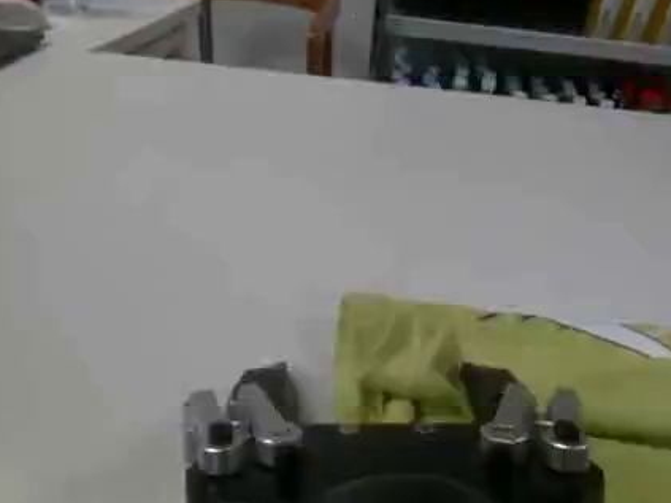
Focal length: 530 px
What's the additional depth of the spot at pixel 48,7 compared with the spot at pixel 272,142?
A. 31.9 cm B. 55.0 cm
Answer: A.
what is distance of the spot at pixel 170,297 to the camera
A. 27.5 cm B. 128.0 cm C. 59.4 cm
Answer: A.
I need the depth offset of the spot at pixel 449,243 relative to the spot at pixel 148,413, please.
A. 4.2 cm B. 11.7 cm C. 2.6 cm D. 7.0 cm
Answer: B.
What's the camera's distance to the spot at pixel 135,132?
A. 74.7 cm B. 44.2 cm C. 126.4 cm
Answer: B.
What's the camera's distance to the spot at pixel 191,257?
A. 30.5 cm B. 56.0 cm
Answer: A.
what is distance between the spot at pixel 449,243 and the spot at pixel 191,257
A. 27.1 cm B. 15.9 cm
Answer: B.
